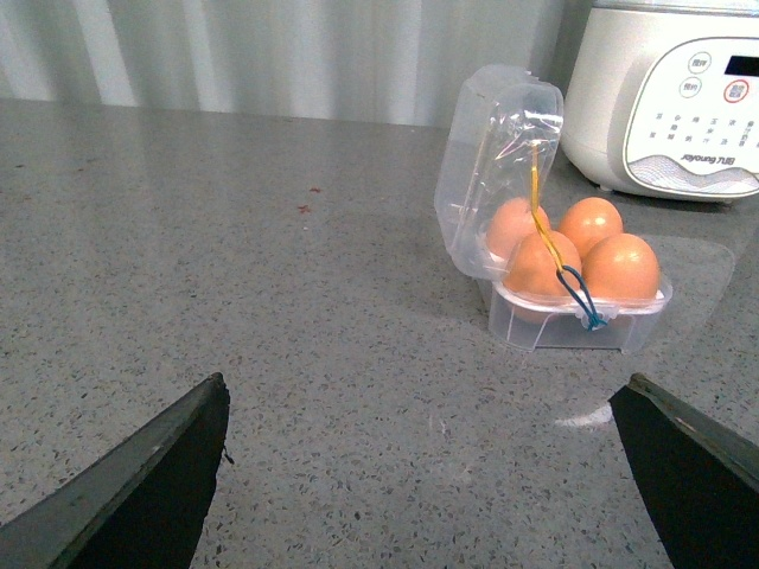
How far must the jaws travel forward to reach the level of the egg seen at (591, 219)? roughly 20.0 centimeters
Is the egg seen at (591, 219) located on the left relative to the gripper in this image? no
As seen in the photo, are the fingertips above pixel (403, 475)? yes
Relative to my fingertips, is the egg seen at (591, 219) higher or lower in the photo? higher
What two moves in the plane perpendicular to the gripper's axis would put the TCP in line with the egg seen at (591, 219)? right: 12.4 centimeters; down: 3.9 centimeters
